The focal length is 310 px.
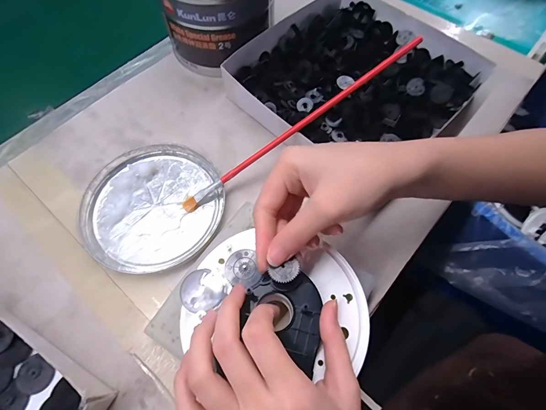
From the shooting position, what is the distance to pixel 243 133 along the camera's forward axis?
1.077ft

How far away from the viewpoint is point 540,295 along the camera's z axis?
1.425 feet

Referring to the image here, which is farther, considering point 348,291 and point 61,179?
point 61,179

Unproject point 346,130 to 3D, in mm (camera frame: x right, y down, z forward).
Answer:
(77, -78, 322)

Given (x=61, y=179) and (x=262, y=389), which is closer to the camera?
(x=262, y=389)

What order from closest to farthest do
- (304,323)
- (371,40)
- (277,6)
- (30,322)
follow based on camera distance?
1. (304,323)
2. (30,322)
3. (371,40)
4. (277,6)

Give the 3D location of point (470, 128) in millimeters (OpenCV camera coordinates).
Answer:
(221, -85, 345)

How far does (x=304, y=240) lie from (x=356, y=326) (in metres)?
0.073

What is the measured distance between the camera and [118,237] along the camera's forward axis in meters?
0.277

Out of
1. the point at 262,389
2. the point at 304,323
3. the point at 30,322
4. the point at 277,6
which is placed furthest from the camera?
the point at 277,6

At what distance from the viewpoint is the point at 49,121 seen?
33.6cm

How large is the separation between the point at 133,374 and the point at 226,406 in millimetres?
112

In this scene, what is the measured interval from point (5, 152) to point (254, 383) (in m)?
0.346

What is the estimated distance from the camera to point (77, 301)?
25.4cm

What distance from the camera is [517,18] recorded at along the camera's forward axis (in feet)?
1.342

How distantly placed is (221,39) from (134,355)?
0.305 metres

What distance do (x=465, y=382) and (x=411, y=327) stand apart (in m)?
0.095

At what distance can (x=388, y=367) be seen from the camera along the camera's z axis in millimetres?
380

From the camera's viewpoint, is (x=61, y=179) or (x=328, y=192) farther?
(x=61, y=179)

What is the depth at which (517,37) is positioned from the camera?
391mm

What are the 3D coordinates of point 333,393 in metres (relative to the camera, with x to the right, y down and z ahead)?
(0.034, 0.105, 0.172)

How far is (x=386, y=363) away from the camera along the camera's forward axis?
383 mm

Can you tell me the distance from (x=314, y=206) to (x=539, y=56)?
403mm
